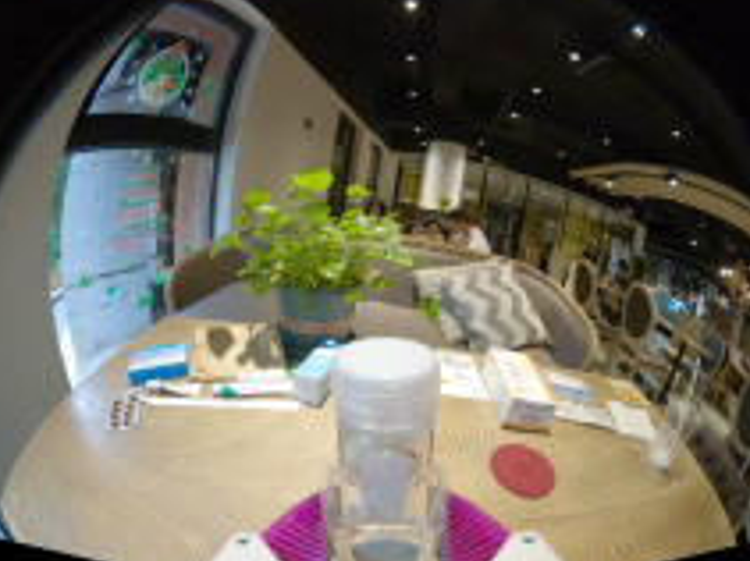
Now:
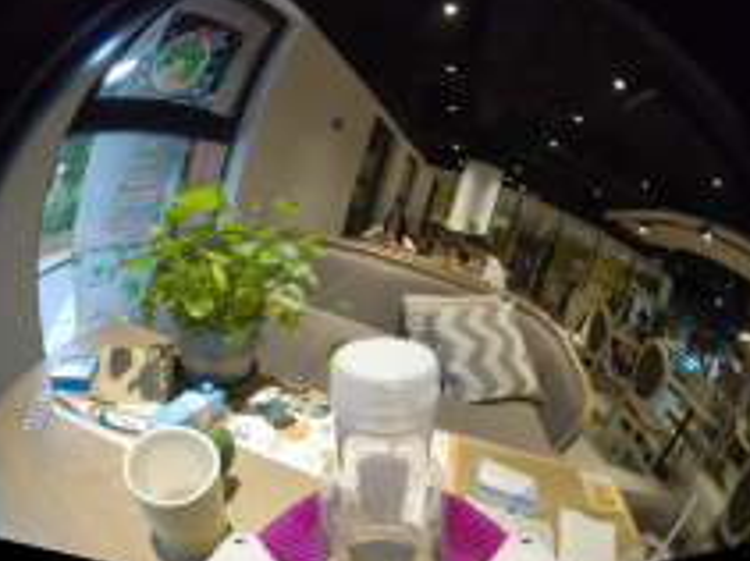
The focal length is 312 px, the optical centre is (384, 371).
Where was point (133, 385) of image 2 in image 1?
[242, 358]
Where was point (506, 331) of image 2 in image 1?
[512, 289]
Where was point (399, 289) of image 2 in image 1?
[407, 266]
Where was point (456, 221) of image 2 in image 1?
[428, 200]
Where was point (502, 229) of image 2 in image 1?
[471, 201]
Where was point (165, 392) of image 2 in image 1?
[281, 358]
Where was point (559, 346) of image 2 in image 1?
[558, 296]
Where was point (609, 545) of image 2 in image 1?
[646, 421]
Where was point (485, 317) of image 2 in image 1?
[491, 279]
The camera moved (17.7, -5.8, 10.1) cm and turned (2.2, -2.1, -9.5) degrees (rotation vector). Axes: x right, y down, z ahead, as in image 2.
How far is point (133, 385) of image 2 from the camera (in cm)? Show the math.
In image 1: (242, 358)
Lens distortion: too large to triangulate
Depth ≈ 34.3 cm
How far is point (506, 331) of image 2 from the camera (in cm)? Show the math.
In image 1: (512, 289)
Lens distortion: too large to triangulate
Depth ≈ 112.4 cm
